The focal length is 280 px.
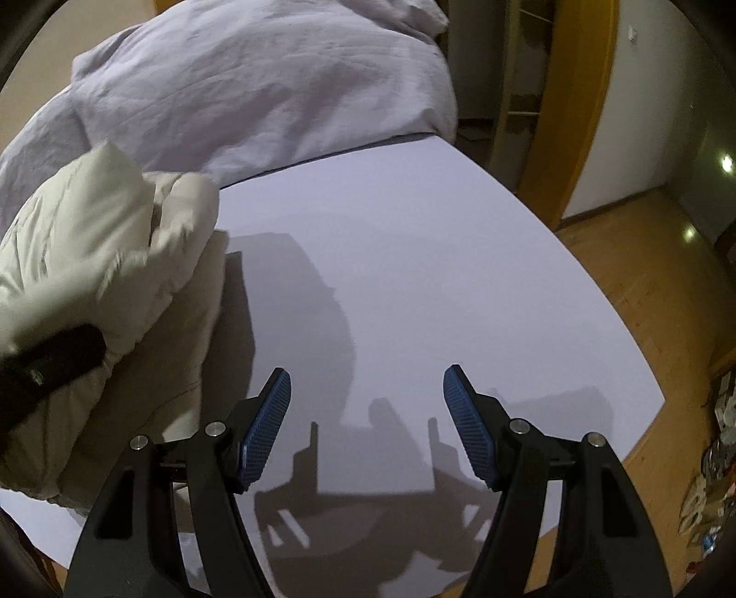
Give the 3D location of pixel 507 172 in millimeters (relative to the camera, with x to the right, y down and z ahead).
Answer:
(727, -664, 1201)

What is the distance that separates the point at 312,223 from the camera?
29.6cm

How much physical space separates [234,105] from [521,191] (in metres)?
1.456

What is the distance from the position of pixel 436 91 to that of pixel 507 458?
47.4cm

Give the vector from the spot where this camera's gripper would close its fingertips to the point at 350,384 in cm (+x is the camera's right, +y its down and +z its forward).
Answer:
(-1.2, 2.4, 7.3)

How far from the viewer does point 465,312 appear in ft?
0.735

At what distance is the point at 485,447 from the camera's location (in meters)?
0.068

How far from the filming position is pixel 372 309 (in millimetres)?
234

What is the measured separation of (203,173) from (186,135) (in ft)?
0.228

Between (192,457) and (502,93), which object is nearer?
(192,457)

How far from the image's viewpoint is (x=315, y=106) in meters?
0.309

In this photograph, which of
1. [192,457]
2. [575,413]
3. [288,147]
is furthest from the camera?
[288,147]

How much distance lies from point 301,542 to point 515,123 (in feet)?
4.782

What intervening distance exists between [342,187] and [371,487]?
314 mm

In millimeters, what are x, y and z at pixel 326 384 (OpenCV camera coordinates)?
(-29, 61, 204)

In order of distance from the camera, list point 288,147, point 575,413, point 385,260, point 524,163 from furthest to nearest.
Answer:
point 524,163, point 288,147, point 385,260, point 575,413

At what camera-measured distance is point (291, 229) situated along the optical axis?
0.294 meters

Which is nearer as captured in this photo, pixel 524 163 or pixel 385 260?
pixel 385 260

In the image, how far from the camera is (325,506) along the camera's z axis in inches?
6.09

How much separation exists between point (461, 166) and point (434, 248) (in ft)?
0.543

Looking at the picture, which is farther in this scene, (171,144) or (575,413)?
(171,144)

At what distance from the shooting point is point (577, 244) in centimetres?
128.9

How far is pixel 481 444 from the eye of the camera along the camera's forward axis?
71mm

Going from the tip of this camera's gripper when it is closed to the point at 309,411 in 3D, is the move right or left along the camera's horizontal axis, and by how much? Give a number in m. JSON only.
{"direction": "left", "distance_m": 0.041}

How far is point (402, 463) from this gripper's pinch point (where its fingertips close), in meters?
0.086

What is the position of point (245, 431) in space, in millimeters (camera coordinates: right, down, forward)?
(-36, 38, 73)

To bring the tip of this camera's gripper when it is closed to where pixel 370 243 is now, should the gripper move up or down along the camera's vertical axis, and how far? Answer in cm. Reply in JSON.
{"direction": "up", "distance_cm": 9.4}
